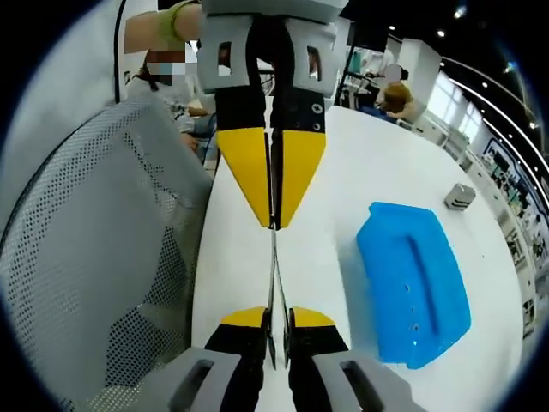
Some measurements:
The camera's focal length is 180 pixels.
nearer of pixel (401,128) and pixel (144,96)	pixel (144,96)
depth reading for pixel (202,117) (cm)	76.1
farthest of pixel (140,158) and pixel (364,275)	pixel (364,275)
